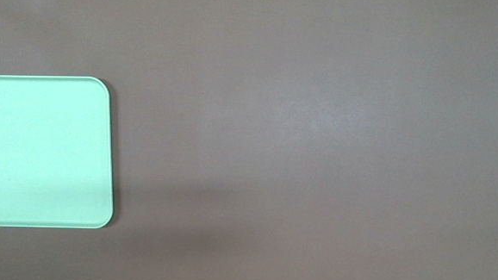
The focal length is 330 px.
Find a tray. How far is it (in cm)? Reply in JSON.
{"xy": [42, 166], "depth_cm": 59.2}
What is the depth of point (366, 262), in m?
0.60
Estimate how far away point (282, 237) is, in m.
0.60
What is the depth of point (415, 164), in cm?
58.1
